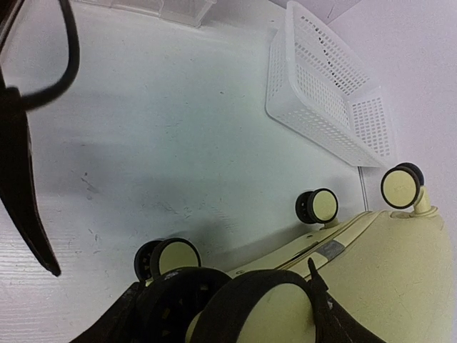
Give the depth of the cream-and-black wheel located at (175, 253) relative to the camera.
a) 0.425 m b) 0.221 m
b

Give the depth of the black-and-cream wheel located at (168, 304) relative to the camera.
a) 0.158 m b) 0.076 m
b

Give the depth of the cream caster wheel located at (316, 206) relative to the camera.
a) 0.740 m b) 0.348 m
b

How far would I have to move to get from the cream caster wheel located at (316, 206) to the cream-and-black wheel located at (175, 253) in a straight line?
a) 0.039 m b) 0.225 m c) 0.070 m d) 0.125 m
b

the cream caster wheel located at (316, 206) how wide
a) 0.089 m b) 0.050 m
b

